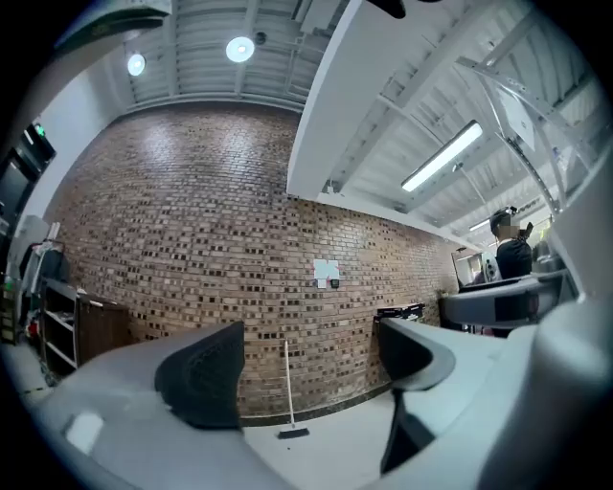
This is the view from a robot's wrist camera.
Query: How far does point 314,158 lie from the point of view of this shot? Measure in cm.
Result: roughly 124.9 cm
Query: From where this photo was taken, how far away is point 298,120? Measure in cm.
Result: roughly 249.9 cm
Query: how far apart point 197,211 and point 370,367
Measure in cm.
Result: roughly 253.0 cm
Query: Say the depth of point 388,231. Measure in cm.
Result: roughly 207.9 cm
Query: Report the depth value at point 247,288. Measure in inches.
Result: roughly 47.9 in
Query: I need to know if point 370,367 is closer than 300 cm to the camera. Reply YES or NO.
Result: YES
